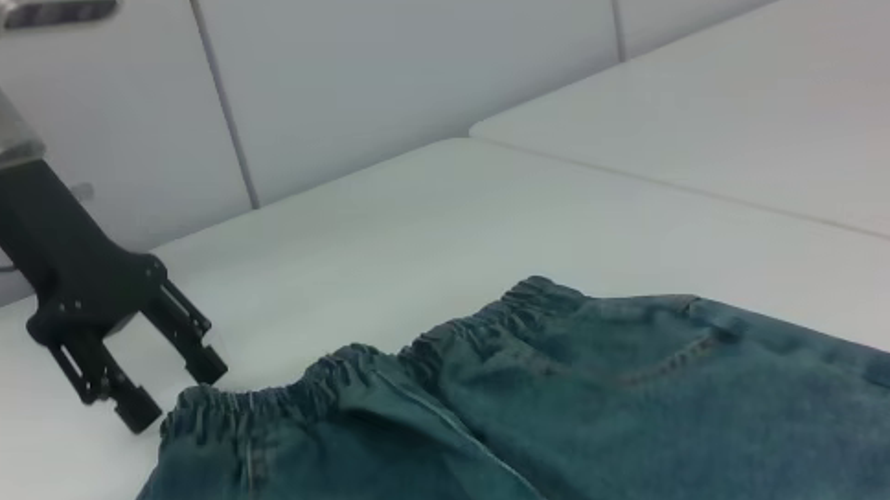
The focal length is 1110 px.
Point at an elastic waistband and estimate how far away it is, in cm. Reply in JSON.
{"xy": [208, 414], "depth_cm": 60.1}
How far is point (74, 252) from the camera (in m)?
0.571
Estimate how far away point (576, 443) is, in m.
0.502
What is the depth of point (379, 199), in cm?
89.4
